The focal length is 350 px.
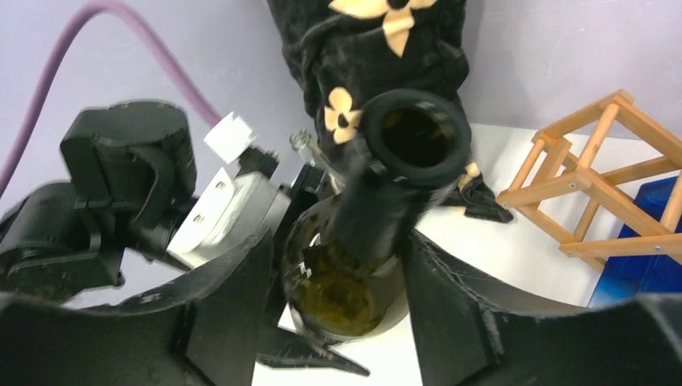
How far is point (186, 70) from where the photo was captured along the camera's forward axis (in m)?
0.700

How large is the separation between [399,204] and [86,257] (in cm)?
22.2

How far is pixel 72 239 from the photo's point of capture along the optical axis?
0.747 feet

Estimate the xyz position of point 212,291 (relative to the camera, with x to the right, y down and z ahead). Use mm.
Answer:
(-29, 22, 80)

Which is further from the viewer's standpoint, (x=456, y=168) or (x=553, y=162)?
(x=553, y=162)

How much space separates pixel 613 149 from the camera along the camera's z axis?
23.30 inches

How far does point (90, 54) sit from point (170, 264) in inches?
20.95

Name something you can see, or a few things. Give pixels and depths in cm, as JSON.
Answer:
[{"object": "wine rack", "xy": [599, 141], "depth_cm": 35.6}]

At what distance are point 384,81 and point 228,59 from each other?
41.1 cm

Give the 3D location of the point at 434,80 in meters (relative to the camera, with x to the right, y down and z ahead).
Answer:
(0.149, -0.178, 0.540)

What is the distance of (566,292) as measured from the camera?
1.609ft

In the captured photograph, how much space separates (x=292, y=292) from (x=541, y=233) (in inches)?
20.67

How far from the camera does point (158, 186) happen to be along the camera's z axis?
0.213 m

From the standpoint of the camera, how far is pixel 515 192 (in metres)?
0.425

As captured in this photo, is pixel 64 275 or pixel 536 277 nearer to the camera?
pixel 64 275

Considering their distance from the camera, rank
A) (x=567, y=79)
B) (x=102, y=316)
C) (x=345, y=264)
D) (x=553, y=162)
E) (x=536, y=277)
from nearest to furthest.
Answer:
(x=102, y=316), (x=345, y=264), (x=553, y=162), (x=536, y=277), (x=567, y=79)

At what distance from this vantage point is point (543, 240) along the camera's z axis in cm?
54.9

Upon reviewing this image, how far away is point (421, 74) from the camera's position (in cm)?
52.7
